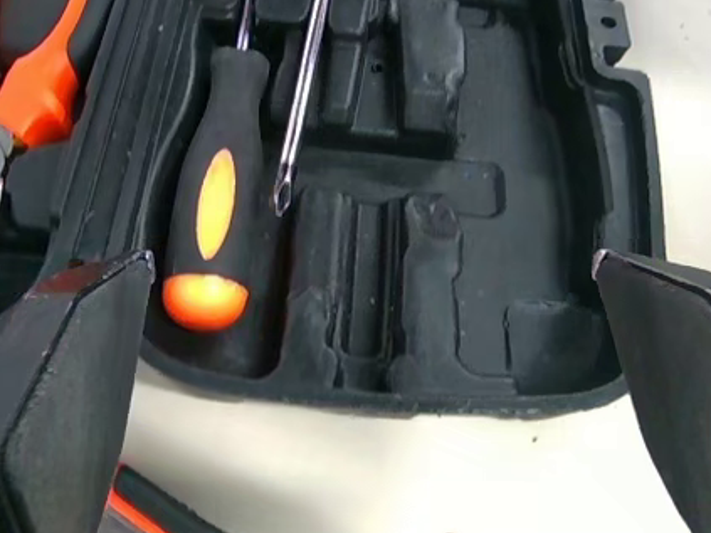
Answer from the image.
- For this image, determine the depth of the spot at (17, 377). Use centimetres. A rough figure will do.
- 6 cm
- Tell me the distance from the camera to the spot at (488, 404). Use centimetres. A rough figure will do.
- 15 cm
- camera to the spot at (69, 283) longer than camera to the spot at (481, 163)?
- no
